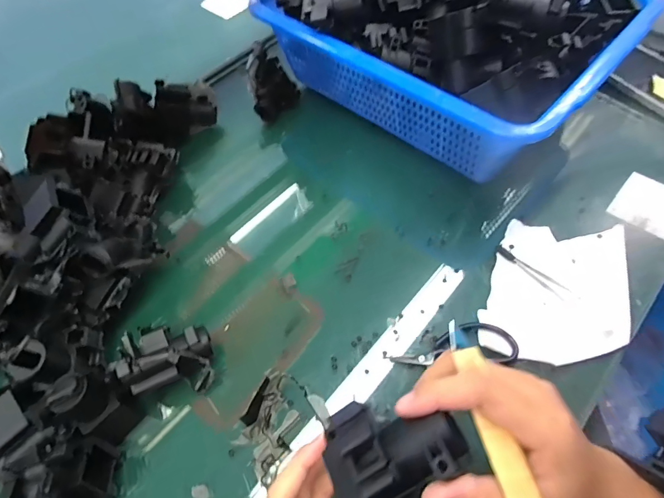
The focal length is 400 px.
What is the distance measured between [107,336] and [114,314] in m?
0.021

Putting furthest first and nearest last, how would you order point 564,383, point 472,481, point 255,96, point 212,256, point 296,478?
point 212,256
point 255,96
point 564,383
point 296,478
point 472,481

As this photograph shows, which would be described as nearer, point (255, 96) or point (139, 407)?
point (139, 407)

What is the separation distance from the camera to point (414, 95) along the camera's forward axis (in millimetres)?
406

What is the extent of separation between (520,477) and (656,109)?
21.22 inches

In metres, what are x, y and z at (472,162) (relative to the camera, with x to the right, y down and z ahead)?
(0.153, -0.094, 0.434)

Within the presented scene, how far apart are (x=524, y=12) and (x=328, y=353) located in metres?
0.361

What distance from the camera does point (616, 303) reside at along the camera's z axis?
37.2 centimetres

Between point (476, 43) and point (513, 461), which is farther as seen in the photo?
point (476, 43)

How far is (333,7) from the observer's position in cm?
41.8

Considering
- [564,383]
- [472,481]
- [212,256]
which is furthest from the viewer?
[212,256]

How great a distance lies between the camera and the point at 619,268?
38.8 centimetres

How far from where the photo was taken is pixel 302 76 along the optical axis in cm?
54.5

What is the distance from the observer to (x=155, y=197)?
0.463 metres

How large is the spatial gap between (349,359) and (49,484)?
241mm

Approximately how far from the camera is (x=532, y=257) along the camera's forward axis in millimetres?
404

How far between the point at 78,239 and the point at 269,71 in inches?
12.72

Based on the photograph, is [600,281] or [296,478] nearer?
[296,478]

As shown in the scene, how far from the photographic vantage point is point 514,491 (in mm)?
184

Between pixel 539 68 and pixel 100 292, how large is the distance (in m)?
0.470

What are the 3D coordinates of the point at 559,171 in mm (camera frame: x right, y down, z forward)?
(369, -125, 644)

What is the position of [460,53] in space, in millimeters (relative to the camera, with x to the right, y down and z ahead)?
(123, -187, 381)

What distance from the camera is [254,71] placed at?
1.672ft
